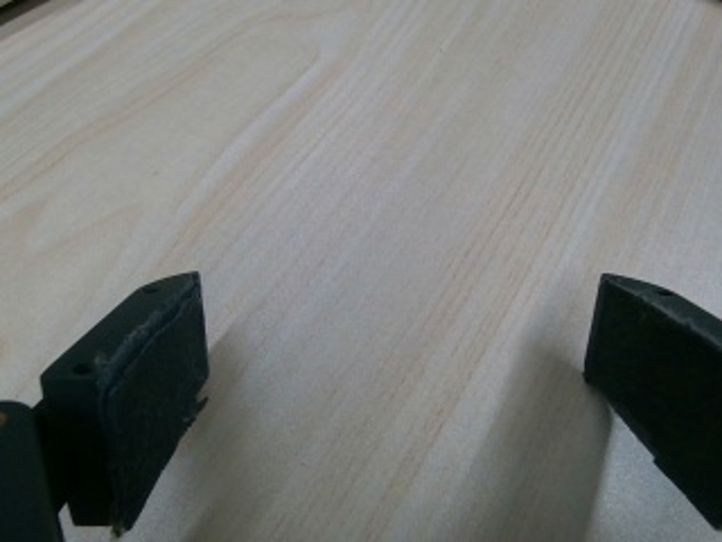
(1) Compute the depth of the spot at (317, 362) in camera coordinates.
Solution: It's about 10.5 cm away.
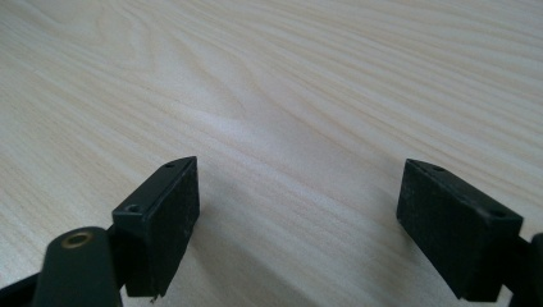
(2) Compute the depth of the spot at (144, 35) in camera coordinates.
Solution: It's about 15.5 cm away.
